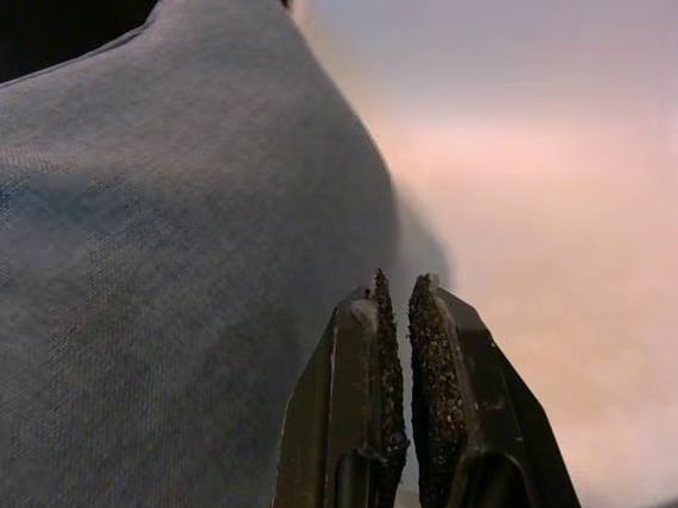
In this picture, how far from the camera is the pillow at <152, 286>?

0.142 meters

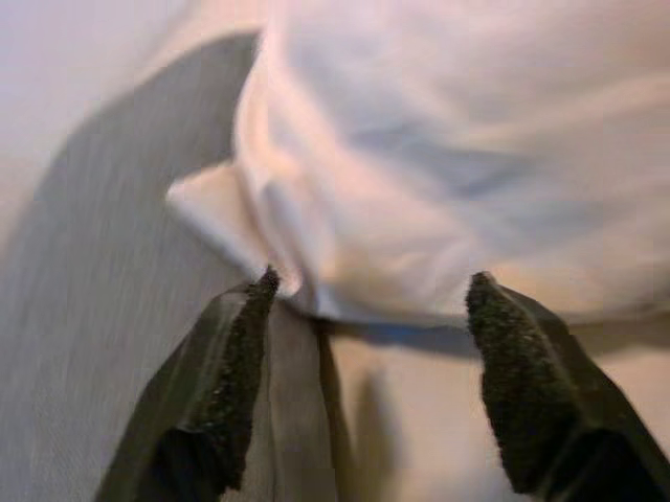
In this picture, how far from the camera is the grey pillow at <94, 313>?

0.156 meters

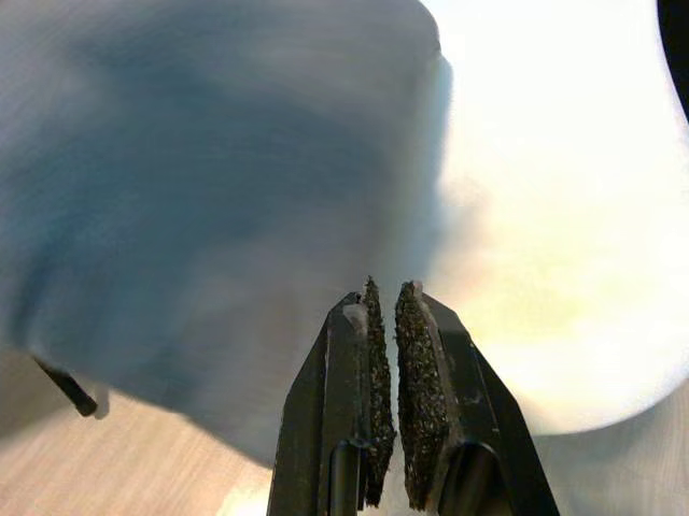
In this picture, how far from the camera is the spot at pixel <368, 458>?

0.069 meters

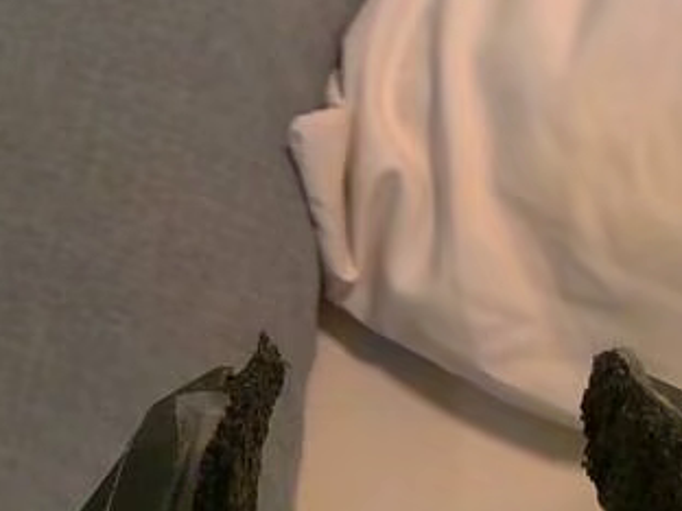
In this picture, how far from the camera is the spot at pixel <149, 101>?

0.290 meters

